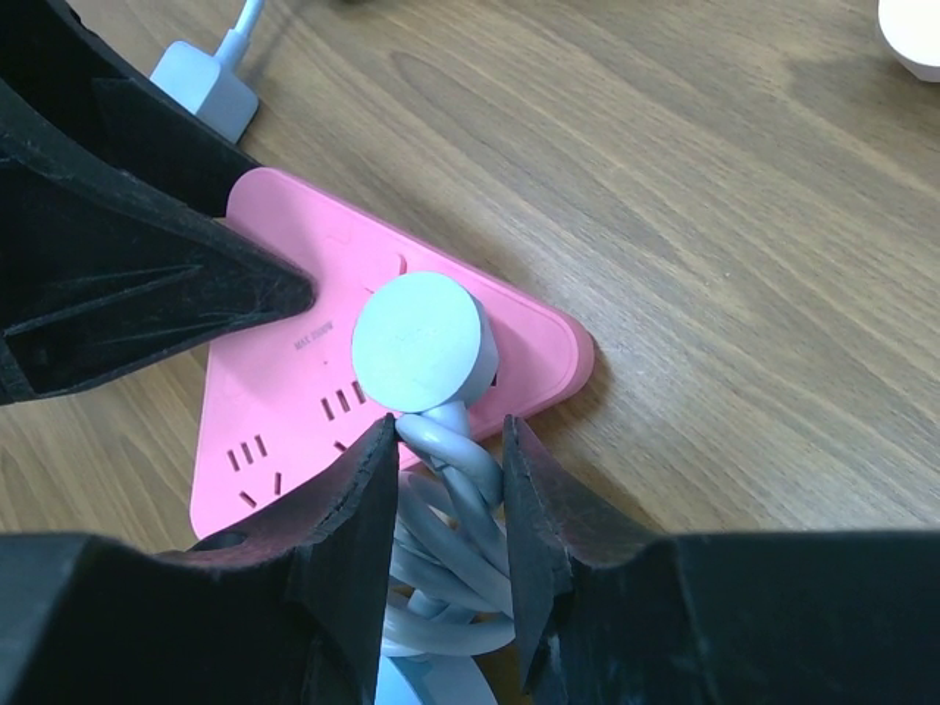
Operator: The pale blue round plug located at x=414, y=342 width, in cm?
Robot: approx. 3.7 cm
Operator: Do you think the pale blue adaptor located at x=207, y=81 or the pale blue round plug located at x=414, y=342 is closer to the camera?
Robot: the pale blue round plug
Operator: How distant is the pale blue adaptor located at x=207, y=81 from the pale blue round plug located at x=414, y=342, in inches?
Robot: approx. 7.5 in
